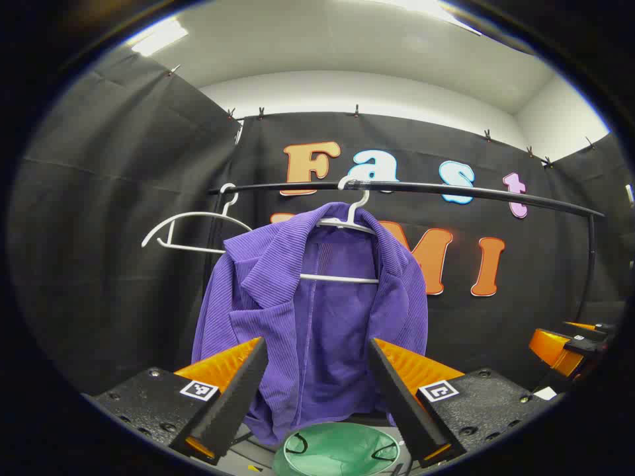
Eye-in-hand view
Can you tell if the black rail near (427, 189) is closer to the camera than the purple jacket near (323, 311)?
yes
From the camera, how far is the point at (326, 344)?
~35.5cm
Report the depth value at the point at (367, 246).
~35.5cm
